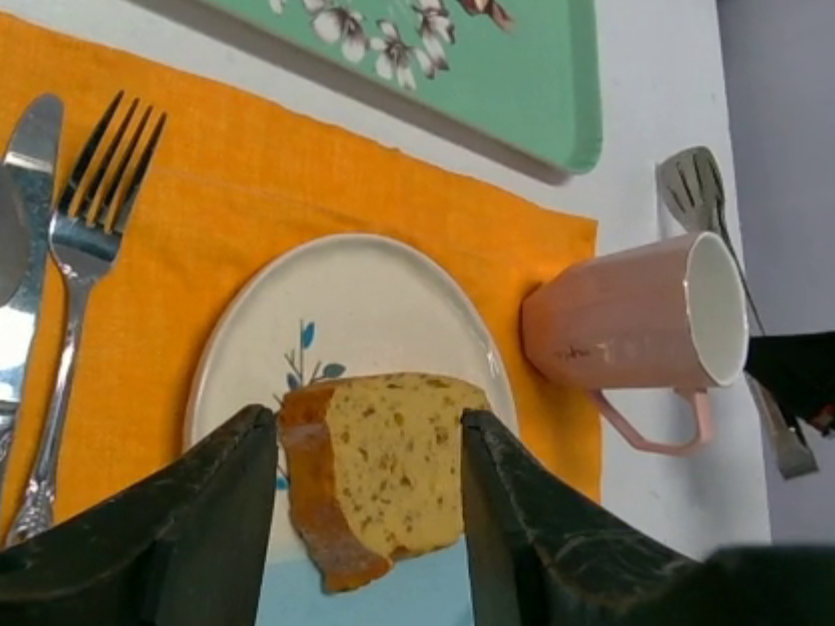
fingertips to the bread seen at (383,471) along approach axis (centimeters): 9
